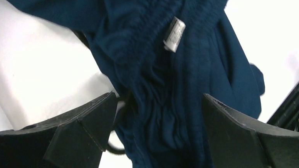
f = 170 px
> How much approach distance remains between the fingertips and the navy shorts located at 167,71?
5.2 centimeters
